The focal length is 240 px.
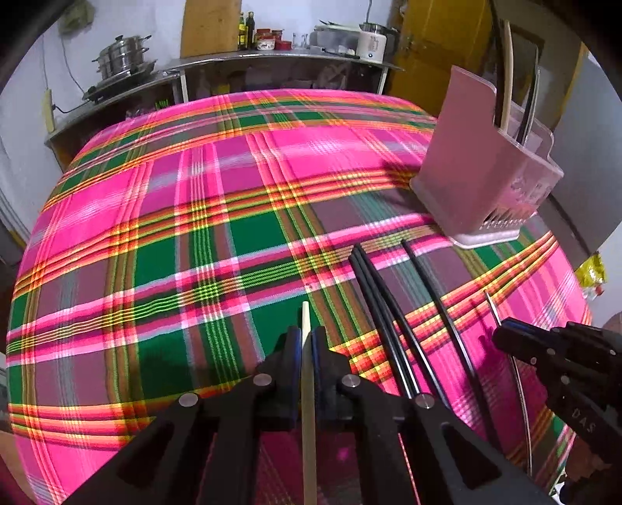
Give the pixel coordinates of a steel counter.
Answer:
(278, 53)

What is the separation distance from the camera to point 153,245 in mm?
155

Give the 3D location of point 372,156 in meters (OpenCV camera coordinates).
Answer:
(0.073, -0.131, 0.244)

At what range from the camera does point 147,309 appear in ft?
0.424

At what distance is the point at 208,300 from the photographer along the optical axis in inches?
5.46

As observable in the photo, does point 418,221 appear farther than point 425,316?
Yes

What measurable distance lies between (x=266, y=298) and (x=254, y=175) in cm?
12.3

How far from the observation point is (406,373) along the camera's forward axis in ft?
0.410

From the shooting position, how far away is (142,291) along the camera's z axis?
13.5 cm

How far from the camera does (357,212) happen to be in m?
0.191

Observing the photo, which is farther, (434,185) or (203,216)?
(434,185)

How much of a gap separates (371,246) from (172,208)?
16.6 cm

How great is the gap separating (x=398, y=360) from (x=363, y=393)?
0.222 feet

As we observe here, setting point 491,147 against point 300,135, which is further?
point 300,135

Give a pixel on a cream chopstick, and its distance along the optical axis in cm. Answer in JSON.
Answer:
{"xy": [305, 317], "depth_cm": 13.5}

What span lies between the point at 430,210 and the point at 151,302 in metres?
0.248

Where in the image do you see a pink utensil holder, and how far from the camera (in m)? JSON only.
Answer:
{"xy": [475, 163], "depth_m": 0.142}

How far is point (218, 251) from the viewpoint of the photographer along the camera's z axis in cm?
15.8

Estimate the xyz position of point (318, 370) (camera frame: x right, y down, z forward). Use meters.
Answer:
(0.004, 0.038, 0.087)

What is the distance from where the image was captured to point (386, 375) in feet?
0.412
